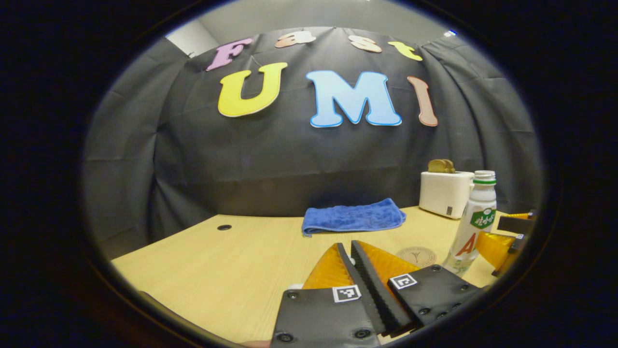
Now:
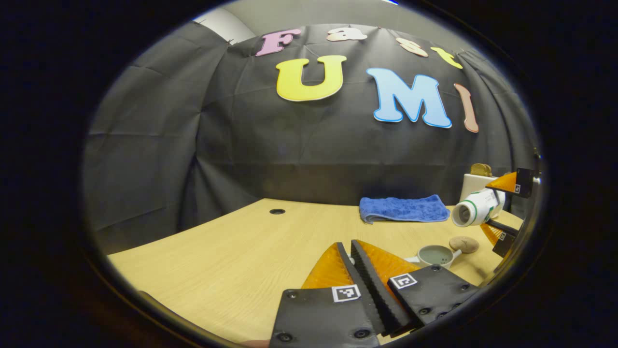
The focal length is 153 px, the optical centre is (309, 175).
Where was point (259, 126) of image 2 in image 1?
[204, 144]
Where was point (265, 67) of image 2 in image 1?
[213, 82]
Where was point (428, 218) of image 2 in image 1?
[377, 226]
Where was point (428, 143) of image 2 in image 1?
[375, 144]
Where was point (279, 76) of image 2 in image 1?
[221, 91]
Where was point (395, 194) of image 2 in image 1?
[343, 201]
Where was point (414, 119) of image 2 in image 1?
[356, 120]
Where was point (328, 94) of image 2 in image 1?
[264, 105]
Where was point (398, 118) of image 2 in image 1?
[337, 121]
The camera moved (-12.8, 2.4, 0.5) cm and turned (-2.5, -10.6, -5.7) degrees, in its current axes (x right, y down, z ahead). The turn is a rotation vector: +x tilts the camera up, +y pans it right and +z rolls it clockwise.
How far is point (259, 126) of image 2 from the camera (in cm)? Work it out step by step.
Match in image 1: (204, 144)
Lens distortion: too large to triangulate
Depth by eye ≈ 64.1 cm
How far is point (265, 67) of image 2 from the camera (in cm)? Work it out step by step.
Match in image 1: (213, 82)
Lens distortion: too large to triangulate
Depth by eye ≈ 62.6 cm
